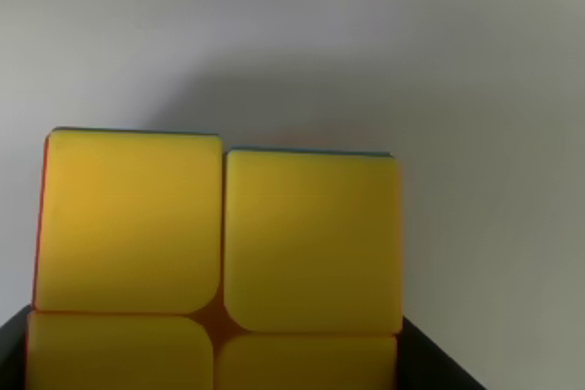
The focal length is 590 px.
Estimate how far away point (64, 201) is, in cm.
8.3
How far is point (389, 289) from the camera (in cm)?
8.4
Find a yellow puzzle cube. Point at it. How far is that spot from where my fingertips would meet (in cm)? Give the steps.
Where the fingertips would meet: pixel (215, 321), depth: about 9.9 cm
Yellow puzzle cube: pixel (118, 380), depth: about 7.9 cm
Forward = object depth - fingertip depth = 7.9 - 9.9 = -2.0 cm
Right of the fingertips: about -1.3 cm
Down from the fingertips: about 0.2 cm
Total distance = sqrt(forward^2 + right^2 + down^2) = sqrt((-2.0)^2 + (-1.3)^2 + 0.2^2) = 2.4 cm
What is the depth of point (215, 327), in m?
0.081
